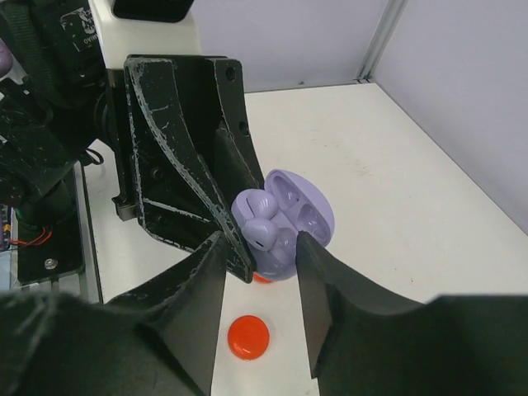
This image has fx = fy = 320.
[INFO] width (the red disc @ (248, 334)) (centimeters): 4.8
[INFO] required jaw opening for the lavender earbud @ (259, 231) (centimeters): 1.7
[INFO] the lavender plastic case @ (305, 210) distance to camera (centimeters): 15.6
